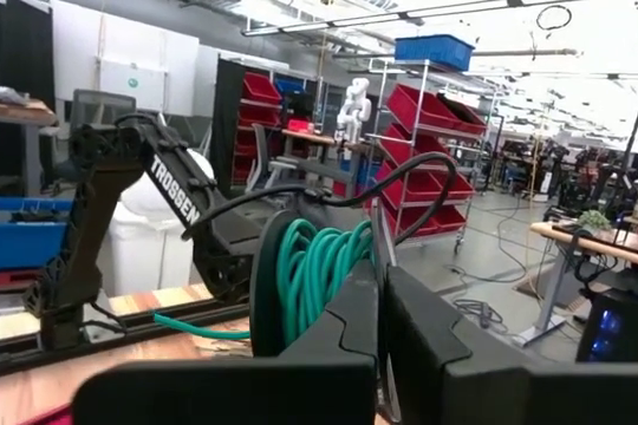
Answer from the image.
1. How far does the small coil at (310, 278) sit from the gripper fingertips (centimeters)? Roughly is fine. Reply in plain English.
Around 2 centimetres, I'd say.
